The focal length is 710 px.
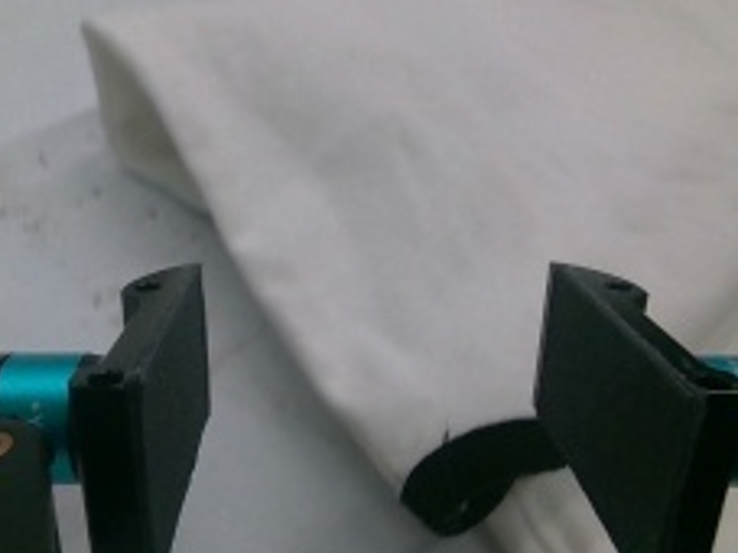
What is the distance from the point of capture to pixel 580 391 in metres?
0.094

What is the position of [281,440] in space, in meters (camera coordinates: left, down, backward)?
(0.017, 0.031, -0.133)

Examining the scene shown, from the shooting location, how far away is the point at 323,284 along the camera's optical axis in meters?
0.137

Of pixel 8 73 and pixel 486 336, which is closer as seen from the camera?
pixel 486 336

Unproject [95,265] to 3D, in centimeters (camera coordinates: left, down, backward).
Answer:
(5.9, -0.2, -14.8)

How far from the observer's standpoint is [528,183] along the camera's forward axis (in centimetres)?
17.9

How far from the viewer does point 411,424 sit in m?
0.112

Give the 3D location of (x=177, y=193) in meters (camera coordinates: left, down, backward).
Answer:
(0.046, -0.020, -0.165)

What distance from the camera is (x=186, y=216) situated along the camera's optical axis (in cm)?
16.3

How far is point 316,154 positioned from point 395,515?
0.080 meters

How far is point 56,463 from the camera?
74mm

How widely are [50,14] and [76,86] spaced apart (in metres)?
0.035

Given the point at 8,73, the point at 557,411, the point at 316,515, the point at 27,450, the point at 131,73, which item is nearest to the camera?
the point at 27,450

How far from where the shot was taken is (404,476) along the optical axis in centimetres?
11.3

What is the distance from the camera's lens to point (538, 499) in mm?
138

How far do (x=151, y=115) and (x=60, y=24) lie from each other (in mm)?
62

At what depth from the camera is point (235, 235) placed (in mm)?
139

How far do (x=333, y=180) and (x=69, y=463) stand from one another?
0.098m

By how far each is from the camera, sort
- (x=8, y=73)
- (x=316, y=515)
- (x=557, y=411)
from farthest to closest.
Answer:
(x=8, y=73)
(x=316, y=515)
(x=557, y=411)

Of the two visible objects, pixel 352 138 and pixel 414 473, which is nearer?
pixel 414 473

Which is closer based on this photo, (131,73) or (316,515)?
(316,515)
